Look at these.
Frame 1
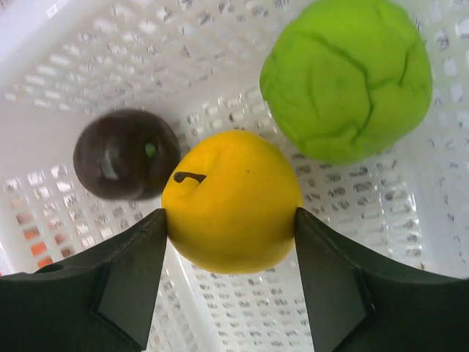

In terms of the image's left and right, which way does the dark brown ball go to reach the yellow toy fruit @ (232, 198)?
Right
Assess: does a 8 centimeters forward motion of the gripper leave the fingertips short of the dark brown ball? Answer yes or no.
No
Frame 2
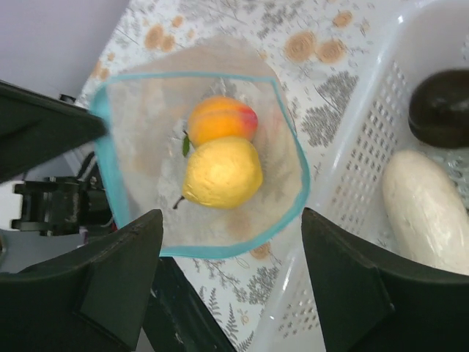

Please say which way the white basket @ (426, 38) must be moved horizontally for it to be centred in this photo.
Left
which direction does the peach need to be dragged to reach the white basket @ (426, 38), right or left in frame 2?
Right
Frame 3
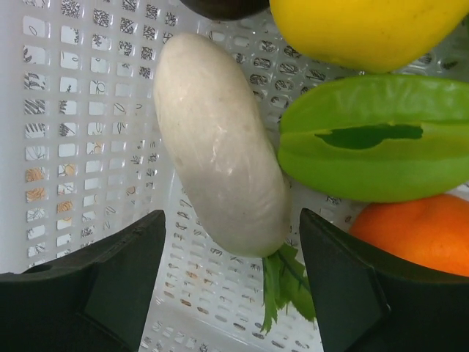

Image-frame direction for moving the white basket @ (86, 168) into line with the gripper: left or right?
Right
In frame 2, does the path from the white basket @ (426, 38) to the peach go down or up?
Down
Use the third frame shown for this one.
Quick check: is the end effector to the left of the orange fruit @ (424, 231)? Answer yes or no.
Yes
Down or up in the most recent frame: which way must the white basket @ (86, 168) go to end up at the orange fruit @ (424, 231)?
Down
